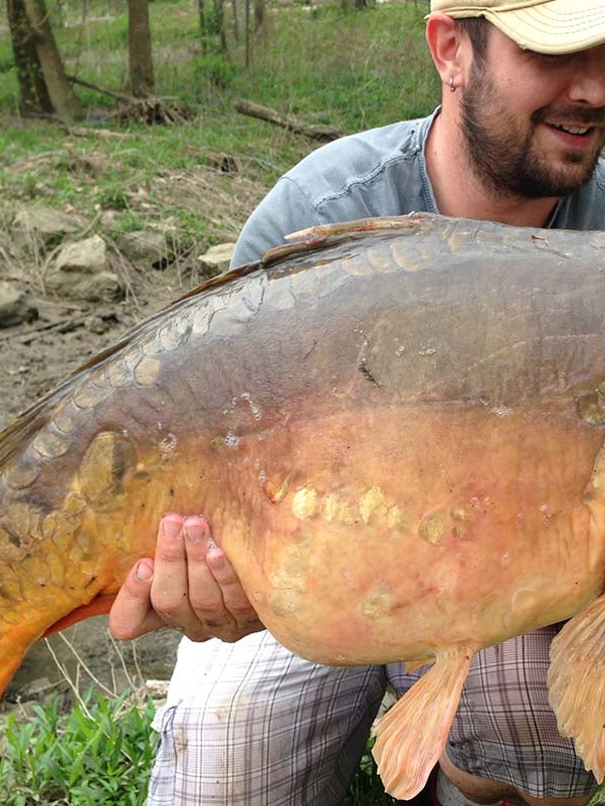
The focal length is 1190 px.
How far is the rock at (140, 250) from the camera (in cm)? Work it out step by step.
Opposite edges: (118, 248), (170, 248)
Physical span ~ 34.0 cm
Span in pixels = 170 - 118 = 52 px
Depth = focal length * physical span / span in pixels = 1190 * 34.0 / 52 = 778.1 cm
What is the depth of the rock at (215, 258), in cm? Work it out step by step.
Opposite edges: (196, 268), (233, 252)
Physical span ~ 24.8 cm
Span in pixels = sqrt((233 - 196)**2 + (268 - 252)**2) = 40 px
Depth = focal length * physical span / span in pixels = 1190 * 24.8 / 40 = 737.8 cm
